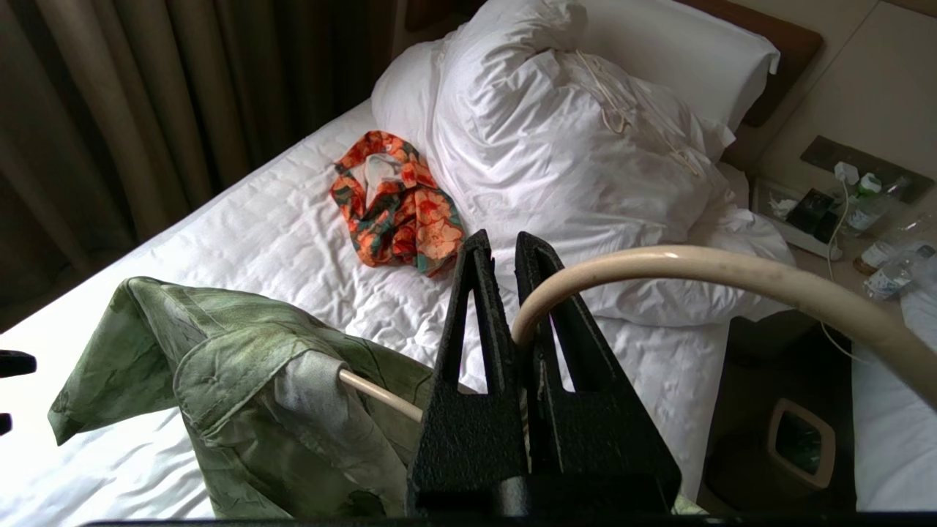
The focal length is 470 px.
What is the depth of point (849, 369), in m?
1.396
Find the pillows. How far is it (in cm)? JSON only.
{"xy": [673, 54], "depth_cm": 122.3}
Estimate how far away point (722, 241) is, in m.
1.129
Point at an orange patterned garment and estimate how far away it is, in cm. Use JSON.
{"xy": [396, 201], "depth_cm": 102.4}
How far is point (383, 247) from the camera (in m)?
1.020
